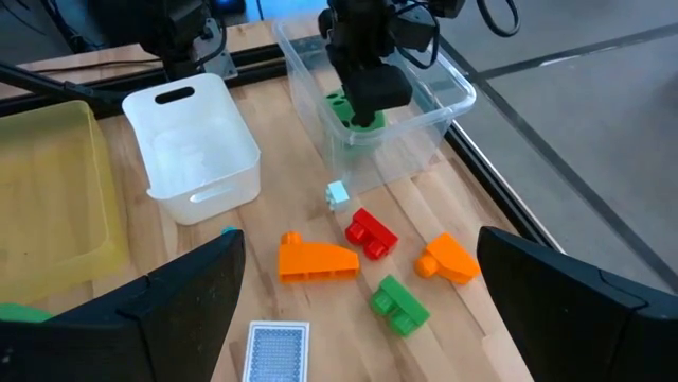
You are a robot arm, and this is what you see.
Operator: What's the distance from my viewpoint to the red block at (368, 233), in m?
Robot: about 0.440 meters
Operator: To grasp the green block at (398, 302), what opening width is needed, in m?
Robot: about 0.062 meters
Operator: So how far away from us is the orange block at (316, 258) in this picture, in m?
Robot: about 0.410 meters
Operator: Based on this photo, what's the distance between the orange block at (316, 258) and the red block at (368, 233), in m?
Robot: about 0.075 meters
